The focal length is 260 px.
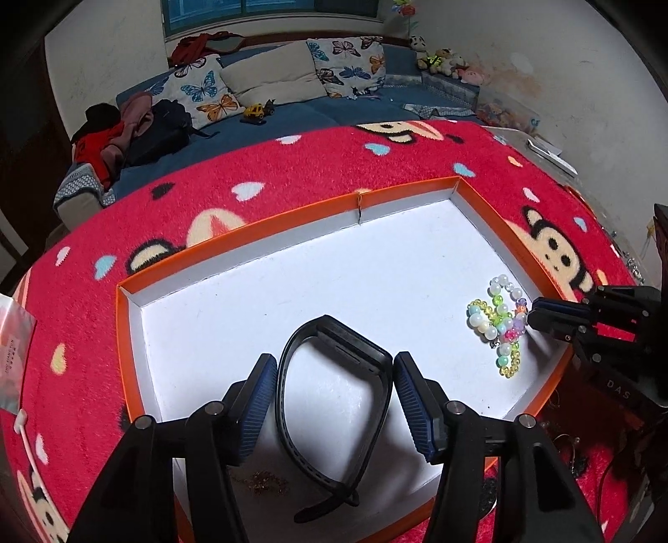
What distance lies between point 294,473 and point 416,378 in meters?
0.085

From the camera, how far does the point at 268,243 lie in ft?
0.565

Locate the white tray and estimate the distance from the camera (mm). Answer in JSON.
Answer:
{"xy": [363, 201], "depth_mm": 185}

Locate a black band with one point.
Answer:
(332, 401)

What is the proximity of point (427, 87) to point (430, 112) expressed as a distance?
0.765 metres

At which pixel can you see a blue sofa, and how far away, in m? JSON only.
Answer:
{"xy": [292, 113], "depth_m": 1.072}

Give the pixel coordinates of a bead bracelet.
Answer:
(499, 322)

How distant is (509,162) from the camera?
1.024 ft

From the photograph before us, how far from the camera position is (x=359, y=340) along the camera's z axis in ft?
0.424

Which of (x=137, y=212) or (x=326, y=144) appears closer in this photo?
(x=137, y=212)

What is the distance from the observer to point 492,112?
3.836 feet

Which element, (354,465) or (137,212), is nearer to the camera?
(354,465)

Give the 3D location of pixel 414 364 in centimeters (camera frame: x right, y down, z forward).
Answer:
(3.4, 3.1, 10.3)

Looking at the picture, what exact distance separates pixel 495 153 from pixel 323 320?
0.414 m

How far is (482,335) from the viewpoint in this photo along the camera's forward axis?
161 millimetres

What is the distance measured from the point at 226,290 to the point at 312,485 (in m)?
0.133

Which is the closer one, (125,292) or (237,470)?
(237,470)

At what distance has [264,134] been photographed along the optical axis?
929mm

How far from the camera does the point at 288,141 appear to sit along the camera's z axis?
27.5 cm

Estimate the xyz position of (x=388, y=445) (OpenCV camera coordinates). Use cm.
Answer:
(3.0, 8.7, 12.3)

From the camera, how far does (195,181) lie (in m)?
0.232

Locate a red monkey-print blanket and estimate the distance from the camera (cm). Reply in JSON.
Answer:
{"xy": [292, 167], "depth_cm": 24.4}
